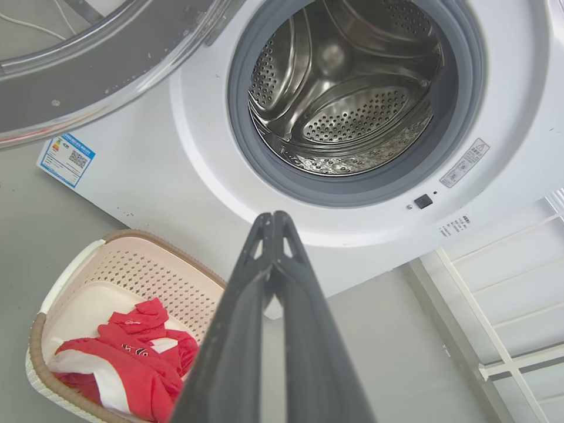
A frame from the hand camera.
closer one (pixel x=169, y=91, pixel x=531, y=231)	pixel x=169, y=91
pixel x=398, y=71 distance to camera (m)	0.67
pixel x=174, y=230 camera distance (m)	0.57
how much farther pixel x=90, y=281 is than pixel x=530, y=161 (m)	0.10
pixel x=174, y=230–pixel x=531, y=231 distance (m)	1.70
